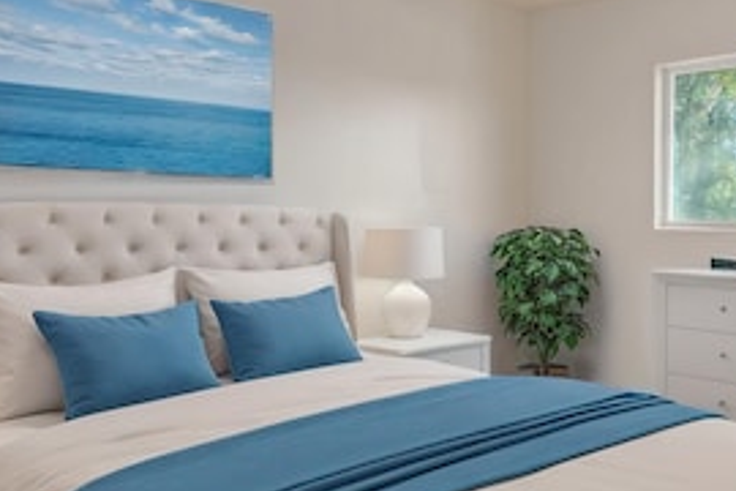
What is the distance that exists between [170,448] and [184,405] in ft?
1.45

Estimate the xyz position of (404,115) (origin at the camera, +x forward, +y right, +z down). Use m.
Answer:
(4.42, 0.20, -0.66)

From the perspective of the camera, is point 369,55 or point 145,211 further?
point 369,55

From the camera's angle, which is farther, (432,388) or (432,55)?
(432,55)

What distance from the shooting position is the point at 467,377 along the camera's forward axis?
2954mm

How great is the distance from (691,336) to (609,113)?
141 centimetres

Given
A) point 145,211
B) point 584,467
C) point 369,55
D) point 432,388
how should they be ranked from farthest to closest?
point 369,55 > point 145,211 > point 432,388 > point 584,467

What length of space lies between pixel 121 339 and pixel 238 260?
907 mm

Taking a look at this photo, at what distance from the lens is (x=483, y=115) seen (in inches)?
191

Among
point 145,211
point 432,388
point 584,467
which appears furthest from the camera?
point 145,211

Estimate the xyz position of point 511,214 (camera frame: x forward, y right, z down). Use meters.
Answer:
(5.04, 0.84, -0.19)

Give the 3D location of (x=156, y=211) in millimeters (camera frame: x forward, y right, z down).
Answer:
(3460, -788, -134)

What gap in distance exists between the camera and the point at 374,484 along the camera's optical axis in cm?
185

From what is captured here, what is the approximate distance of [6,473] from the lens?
7.42ft

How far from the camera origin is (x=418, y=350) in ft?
12.4

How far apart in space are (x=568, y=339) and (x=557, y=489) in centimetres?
287

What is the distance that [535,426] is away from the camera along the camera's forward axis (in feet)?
7.45

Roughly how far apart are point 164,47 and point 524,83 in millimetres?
2326

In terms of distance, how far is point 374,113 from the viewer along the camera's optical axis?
429 cm

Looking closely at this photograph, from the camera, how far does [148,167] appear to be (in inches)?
138

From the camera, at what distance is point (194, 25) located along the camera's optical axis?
11.8 ft

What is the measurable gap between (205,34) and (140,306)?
3.95ft
